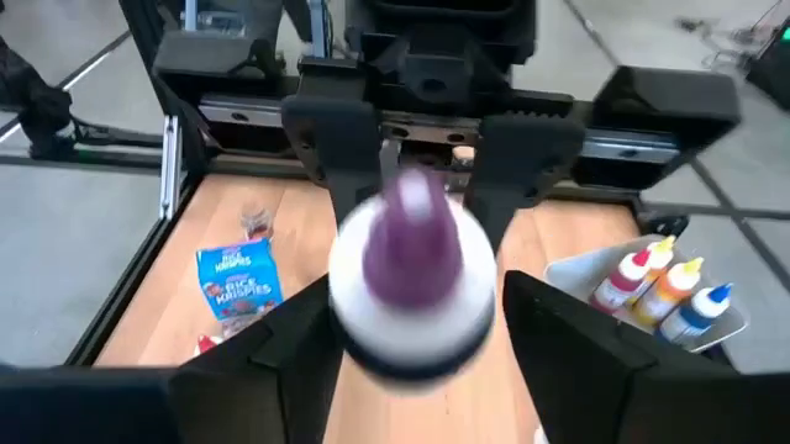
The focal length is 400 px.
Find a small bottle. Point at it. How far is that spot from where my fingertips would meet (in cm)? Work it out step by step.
Where the fingertips would meet: pixel (432, 287), depth ≈ 10.9 cm
Small bottle: pixel (675, 284), depth ≈ 45.3 cm
Forward = object depth − fingertip depth = 45.3 − 10.9 = 34.4 cm
Right of the fingertips ≈ 31.2 cm
Down from the fingertips ≈ 5.6 cm
Distance = √(forward² + right² + down²) = √(34.4² + 31.2² + 5.6²) = 46.8 cm
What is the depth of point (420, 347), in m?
0.079
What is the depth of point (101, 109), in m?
2.266
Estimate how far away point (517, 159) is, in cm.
12.4
